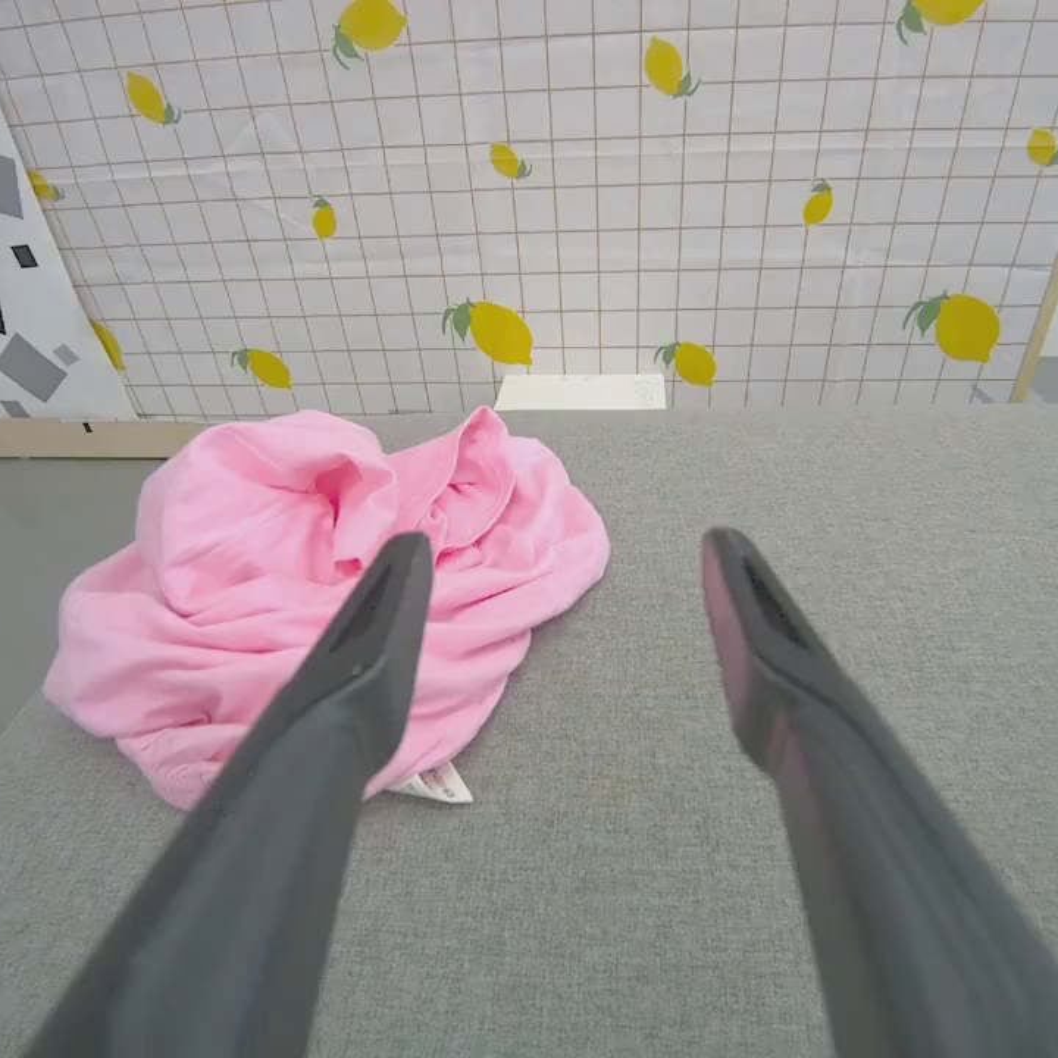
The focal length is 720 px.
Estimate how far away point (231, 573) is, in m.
0.276
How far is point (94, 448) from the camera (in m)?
1.151
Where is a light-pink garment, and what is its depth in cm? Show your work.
Position in the image: (282, 497)
Endpoints: (162, 795), (449, 433)
Apparent size = √((449 - 162)² + (795 - 433)²) = 462 px
Real size ≈ 20.2 cm
Distance from the camera = focal length · real size / apparent size = 720 · 20.2 / 462 = 31.5 cm
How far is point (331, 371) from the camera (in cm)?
102.1
